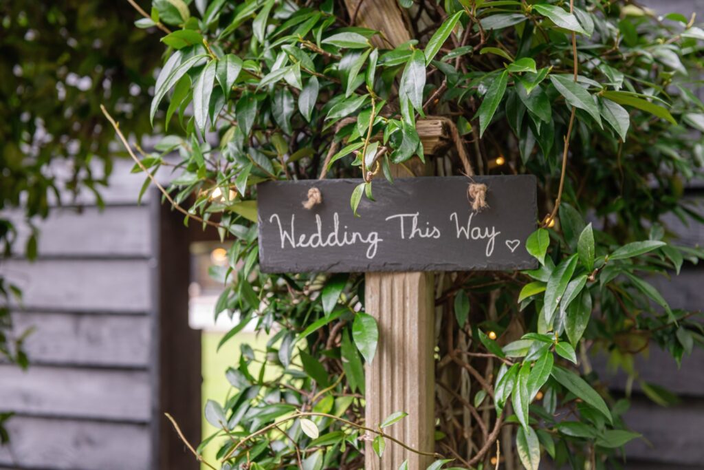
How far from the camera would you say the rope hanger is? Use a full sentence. Along the camera's viewing axis, the rope hanger is 112 centimetres out.
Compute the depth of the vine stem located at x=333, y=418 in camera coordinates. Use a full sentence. Relative to the camera, the vine stem located at x=333, y=418 sits at a depth of 109 centimetres.
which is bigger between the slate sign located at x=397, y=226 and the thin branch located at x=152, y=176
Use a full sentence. Of the slate sign located at x=397, y=226 and the thin branch located at x=152, y=176, the bigger one in real life is the slate sign.
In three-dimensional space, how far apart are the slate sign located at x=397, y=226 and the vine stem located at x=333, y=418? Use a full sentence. distance from the slate sign located at x=397, y=226 to the vine stem located at x=333, y=418 is roughly 22 centimetres
